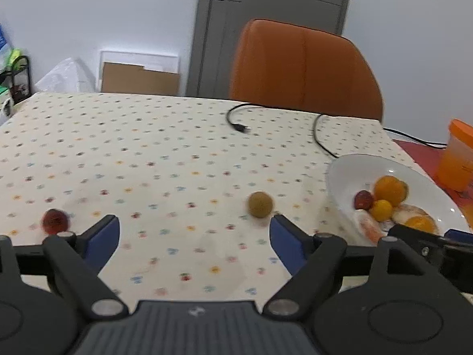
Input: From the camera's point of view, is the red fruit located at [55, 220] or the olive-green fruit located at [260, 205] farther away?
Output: the olive-green fruit
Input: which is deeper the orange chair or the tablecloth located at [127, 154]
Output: the orange chair
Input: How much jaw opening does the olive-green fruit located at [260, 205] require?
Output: approx. 3 centimeters
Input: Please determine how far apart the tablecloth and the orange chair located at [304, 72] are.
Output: approx. 55 centimeters
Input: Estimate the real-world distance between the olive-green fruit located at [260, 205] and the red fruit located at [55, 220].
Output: approx. 19 centimeters
